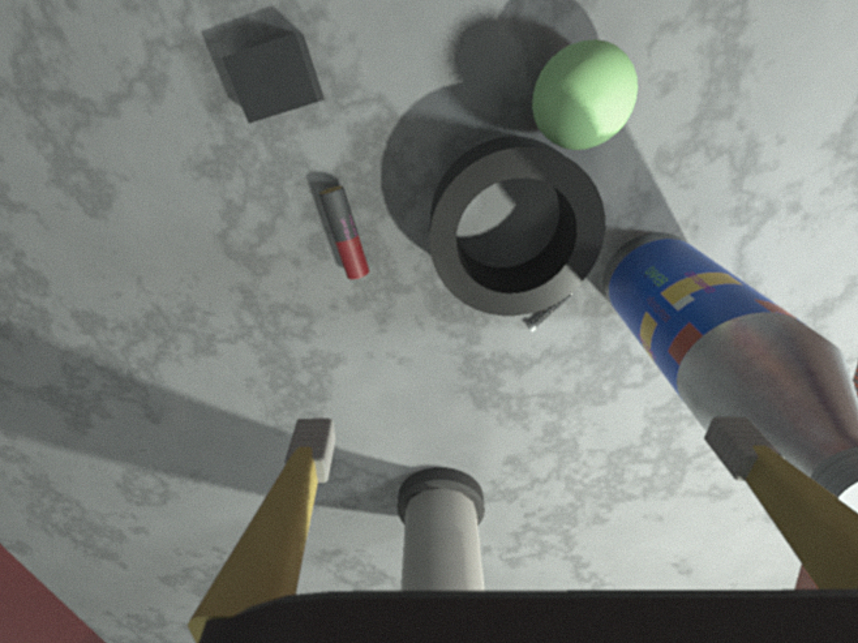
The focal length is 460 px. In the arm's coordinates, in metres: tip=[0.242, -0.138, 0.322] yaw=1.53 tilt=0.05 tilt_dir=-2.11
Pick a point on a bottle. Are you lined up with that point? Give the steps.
Bottle: at (746, 361)
Going straight down, the gripper lands at: (466, 204)
Error right in the image ≈ 0.118 m
Error up in the image ≈ -0.031 m
Image right, in the arm's axes = (cos(yaw), sin(yaw)) = (cos(1.53), sin(1.53)) = (0.041, 0.999)
Image up, in the arm's axes = (-sin(yaw), cos(yaw)) = (-0.999, 0.041)
Move = error right · image right + error up · image up = 0.118 · (0.041, 0.999) + (-0.031) · (-0.999, 0.041) = (0.036, 0.117) m
Goal = tip + move = (0.242, -0.138) + (0.036, 0.117) = (0.278, -0.021) m
Distance to move = √(0.036² + 0.117²) = 0.122 m
Lined up (within 0.02 m)? 0.122 ≥ 0.02, so no
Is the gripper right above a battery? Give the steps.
Battery: at (344, 232)
Going straight down, the gripper lands at: (466, 204)
Error right in the image ≈ -0.086 m
Error up in the image ≈ -0.017 m
Image right, in the arm's axes = (cos(yaw), sin(yaw)) = (cos(1.53), sin(1.53)) = (0.041, 0.999)
Image up, in the arm's axes = (-sin(yaw), cos(yaw)) = (-0.999, 0.041)
Move = error right · image right + error up · image up = -0.086 · (0.041, 0.999) + (-0.017) · (-0.999, 0.041) = (0.013, -0.087) m
Goal = tip + move = (0.242, -0.138) + (0.013, -0.087) = (0.255, -0.225) m
Distance to move = √(0.013² + (-0.087)²) = 0.088 m
Lined up (within 0.02 m)? 0.088 ≥ 0.02, so no
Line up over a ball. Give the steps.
Ball: at (584, 94)
Going straight down, the gripper lands at: (466, 204)
Error right in the image ≈ 0.054 m
Error up in the image ≈ 0.072 m
Image right, in the arm's axes = (cos(yaw), sin(yaw)) = (cos(1.53), sin(1.53)) = (0.041, 0.999)
Image up, in the arm's axes = (-sin(yaw), cos(yaw)) = (-0.999, 0.041)
Move = error right · image right + error up · image up = 0.054 · (0.041, 0.999) + 0.072 · (-0.999, 0.041) = (-0.070, 0.057) m
Goal = tip + move = (0.242, -0.138) + (-0.070, 0.057) = (0.172, -0.081) m
Distance to move = √((-0.070)² + 0.057²) = 0.090 m
Lined up before the move (within 0.02 m)? 0.090 ≥ 0.02, so no
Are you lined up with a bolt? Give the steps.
Bolt: at (545, 314)
Going straight down, the gripper lands at: (466, 204)
Error right in the image ≈ 0.066 m
Error up in the image ≈ -0.084 m
Image right, in the arm's axes = (cos(yaw), sin(yaw)) = (cos(1.53), sin(1.53)) = (0.041, 0.999)
Image up, in the arm's axes = (-sin(yaw), cos(yaw)) = (-0.999, 0.041)
Move = error right · image right + error up · image up = 0.066 · (0.041, 0.999) + (-0.084) · (-0.999, 0.041) = (0.087, 0.062) m
Goal = tip + move = (0.242, -0.138) + (0.087, 0.062) = (0.329, -0.076) m
Distance to move = √(0.087² + 0.062²) = 0.107 m
Lined up (within 0.02 m)? 0.107 ≥ 0.02, so no
